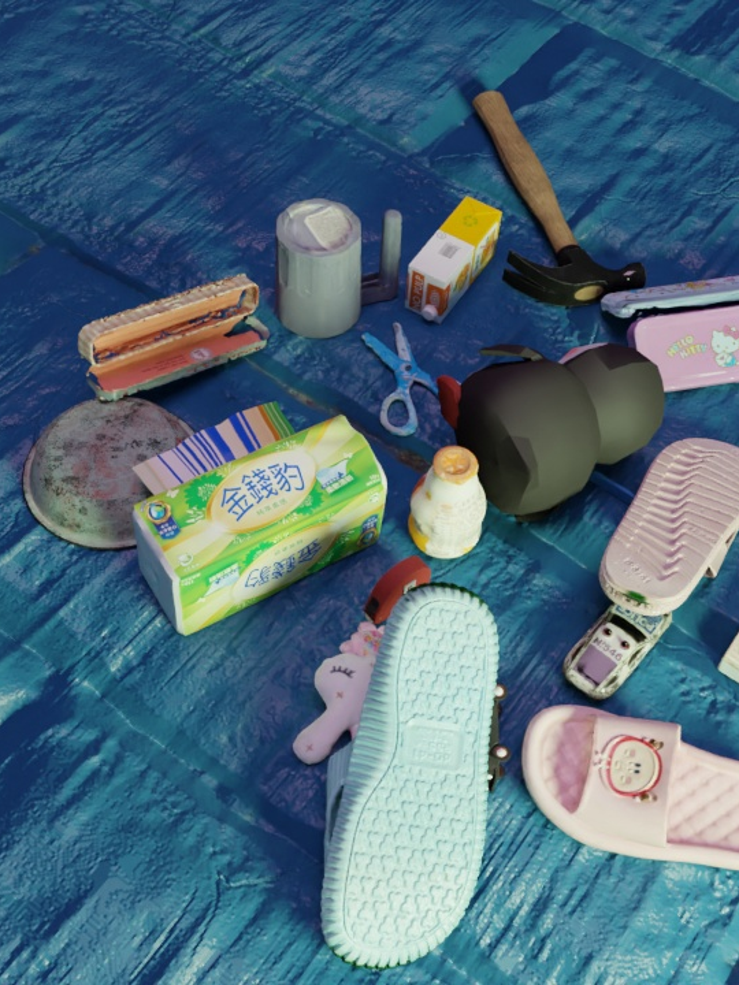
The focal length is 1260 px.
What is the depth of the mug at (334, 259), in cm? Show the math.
Edge pixels: (327, 199), (327, 338)
Physical size ≈ 13.1 cm
Size in the image = 338 - 199 = 139 px
Distance from the camera = focal length · physical size / size in the image = 1260 · 13.1 / 139 = 118.7 cm
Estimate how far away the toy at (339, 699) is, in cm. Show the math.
Edge pixels: (362, 621), (318, 763)
Physical size ≈ 11.5 cm
Size in the image = √((362 - 318)² + (763 - 621)²) = 149 px
Distance from the camera = focal length · physical size / size in the image = 1260 · 11.5 / 149 = 97.2 cm
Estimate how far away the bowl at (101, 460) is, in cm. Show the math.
Edge pixels: (137, 397), (63, 539)
Physical size ≈ 13.7 cm
Size in the image = √((137 - 63)² + (539 - 397)²) = 160 px
Distance from the camera = focal length · physical size / size in the image = 1260 · 13.7 / 160 = 107.9 cm
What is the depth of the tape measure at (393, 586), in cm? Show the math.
Edge pixels: (366, 616), (424, 562)
Physical size ≈ 6.5 cm
Size in the image = √((424 - 366)² + (616 - 562)²) = 79 px
Distance from the camera = focal length · physical size / size in the image = 1260 · 6.5 / 79 = 103.7 cm
